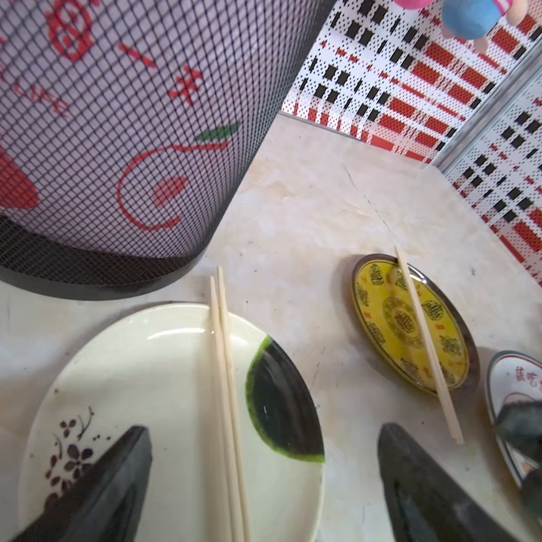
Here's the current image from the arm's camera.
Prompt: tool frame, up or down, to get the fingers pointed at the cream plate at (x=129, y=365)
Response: down

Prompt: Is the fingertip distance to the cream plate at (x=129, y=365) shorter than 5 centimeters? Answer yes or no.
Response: no

